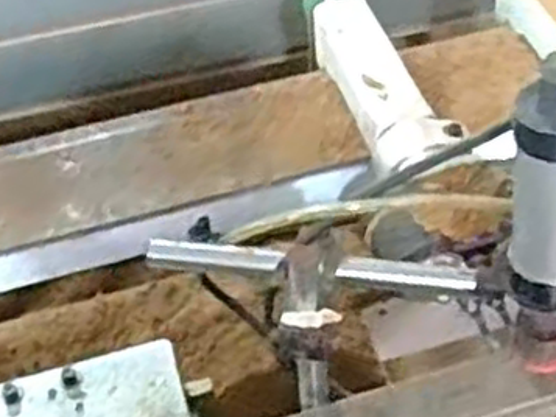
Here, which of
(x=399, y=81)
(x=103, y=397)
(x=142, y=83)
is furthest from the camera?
(x=142, y=83)

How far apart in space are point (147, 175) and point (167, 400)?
0.23 metres

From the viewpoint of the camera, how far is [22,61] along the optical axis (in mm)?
1458

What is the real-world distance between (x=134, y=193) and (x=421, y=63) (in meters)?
0.34

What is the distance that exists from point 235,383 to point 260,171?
0.25 meters

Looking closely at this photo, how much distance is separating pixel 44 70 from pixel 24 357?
49.1 cm

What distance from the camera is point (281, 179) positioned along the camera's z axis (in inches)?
37.99

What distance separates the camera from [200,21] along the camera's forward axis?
147.5 centimetres

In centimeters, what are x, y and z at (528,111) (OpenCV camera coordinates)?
(13.8, -5.4, 56.4)

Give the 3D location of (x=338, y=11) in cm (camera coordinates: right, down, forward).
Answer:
(6.3, -20.4, 105.7)

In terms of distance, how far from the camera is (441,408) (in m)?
0.70

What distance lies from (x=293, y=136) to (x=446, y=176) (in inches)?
7.90

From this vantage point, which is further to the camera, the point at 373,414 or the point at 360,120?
the point at 360,120

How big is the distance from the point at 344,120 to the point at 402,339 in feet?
0.97

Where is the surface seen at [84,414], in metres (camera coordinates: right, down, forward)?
(-0.160, 0.171, 0.858)

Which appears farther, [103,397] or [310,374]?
[103,397]

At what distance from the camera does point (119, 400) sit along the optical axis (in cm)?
86.6

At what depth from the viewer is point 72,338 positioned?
115.6cm

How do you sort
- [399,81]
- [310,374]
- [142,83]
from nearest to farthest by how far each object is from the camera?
[310,374], [399,81], [142,83]

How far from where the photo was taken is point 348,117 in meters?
1.01

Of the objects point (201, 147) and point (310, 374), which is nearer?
point (310, 374)

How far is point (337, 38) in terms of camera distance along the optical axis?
1.03 m
